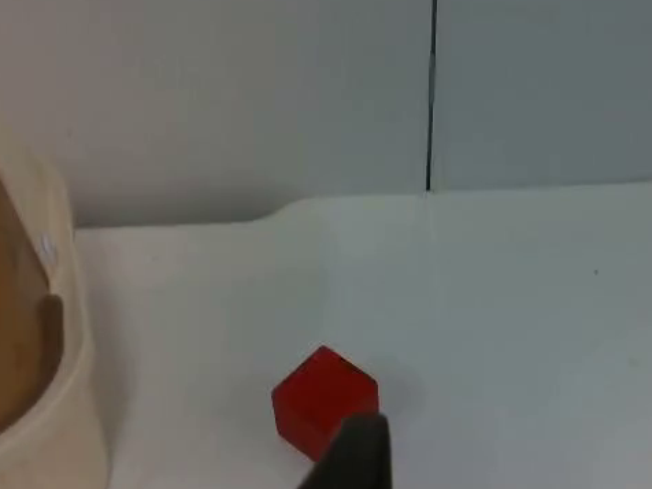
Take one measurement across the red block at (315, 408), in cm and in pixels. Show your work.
Real size ≈ 6.8 cm
Endpoints: (284, 437), (359, 369)
Size in pixels = sqrt((359 - 284)^2 + (437 - 369)^2) = 101 px
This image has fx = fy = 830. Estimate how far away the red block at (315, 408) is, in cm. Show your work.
Distance from the camera = focal length * real size / size in pixels = 830 * 6.8 / 101 = 55.9 cm
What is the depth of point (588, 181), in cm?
75.8
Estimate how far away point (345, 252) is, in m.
0.68
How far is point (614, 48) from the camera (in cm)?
65.4
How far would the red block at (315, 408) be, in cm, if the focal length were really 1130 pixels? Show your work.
Distance from the camera = focal length * real size / size in pixels = 1130 * 6.8 / 101 = 76.1 cm
